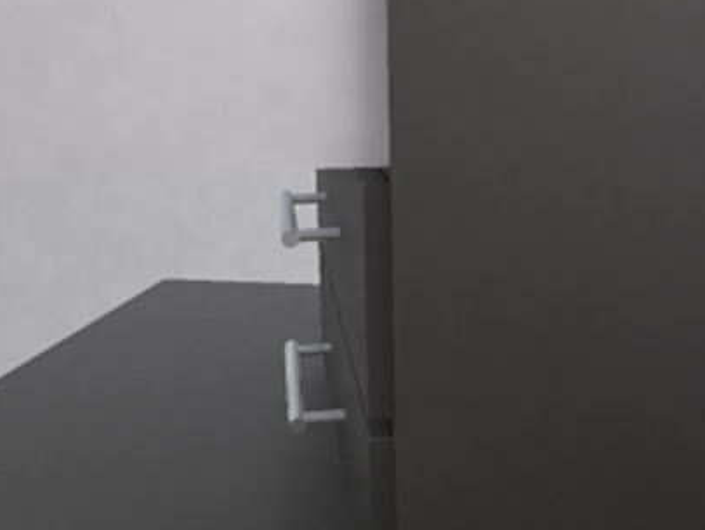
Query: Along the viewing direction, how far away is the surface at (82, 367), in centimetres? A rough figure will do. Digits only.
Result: 89
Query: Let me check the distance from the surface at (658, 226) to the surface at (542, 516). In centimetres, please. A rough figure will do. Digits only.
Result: 15
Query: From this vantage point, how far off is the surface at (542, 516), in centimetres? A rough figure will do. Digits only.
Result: 44
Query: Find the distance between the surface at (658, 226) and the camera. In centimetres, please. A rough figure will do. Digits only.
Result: 41
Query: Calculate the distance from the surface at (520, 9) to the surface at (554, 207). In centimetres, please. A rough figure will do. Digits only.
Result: 9
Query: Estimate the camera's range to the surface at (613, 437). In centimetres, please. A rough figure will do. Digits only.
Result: 43
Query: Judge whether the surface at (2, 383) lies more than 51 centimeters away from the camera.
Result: yes
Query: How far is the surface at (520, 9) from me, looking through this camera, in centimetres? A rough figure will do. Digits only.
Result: 38
